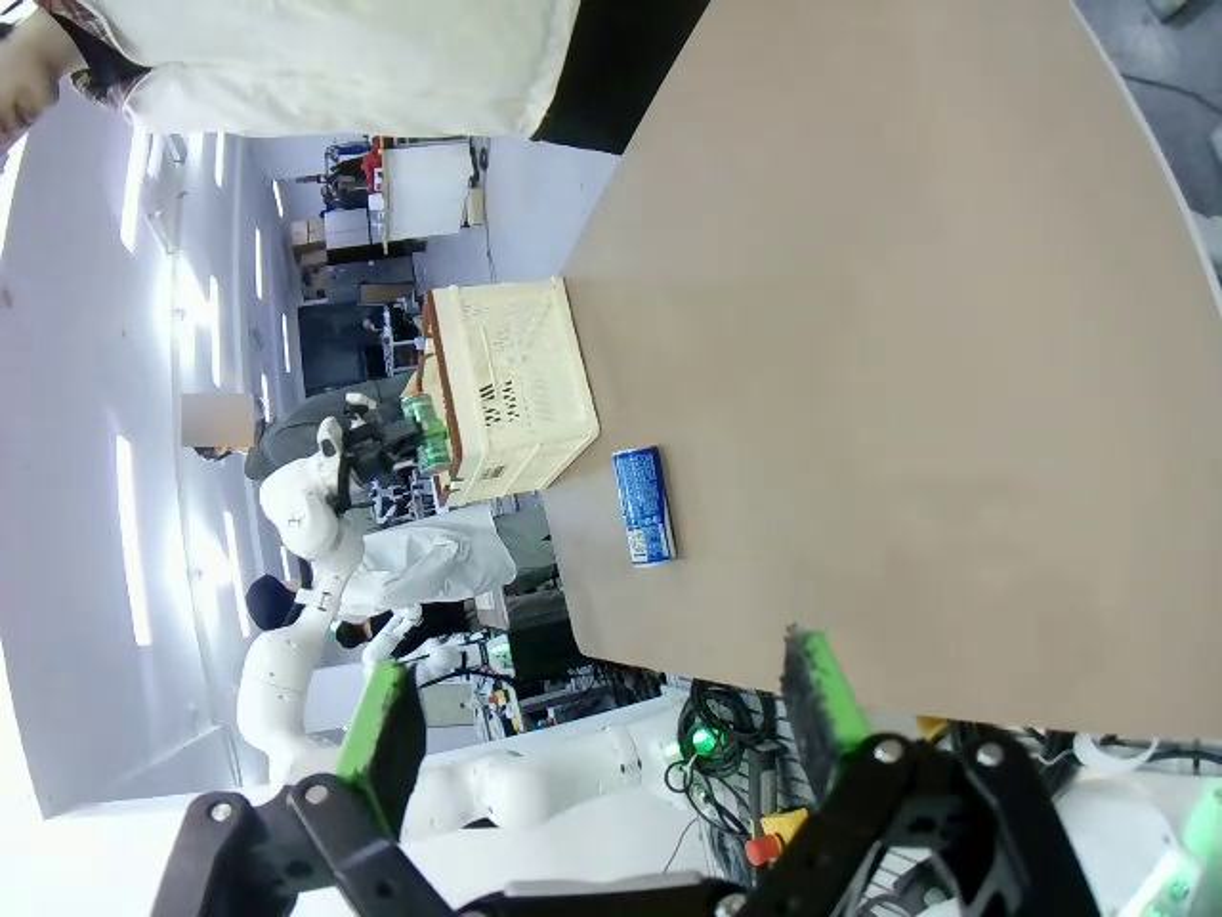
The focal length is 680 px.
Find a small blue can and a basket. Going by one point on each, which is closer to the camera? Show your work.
Small blue can: at (638, 467), depth ≈ 77.4 cm
Basket: at (506, 381), depth ≈ 92.4 cm
Compare the depths: 77.4 < 92.4
Closer: small blue can
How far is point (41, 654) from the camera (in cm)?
171.9
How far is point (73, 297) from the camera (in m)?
2.383
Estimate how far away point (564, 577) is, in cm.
127.2
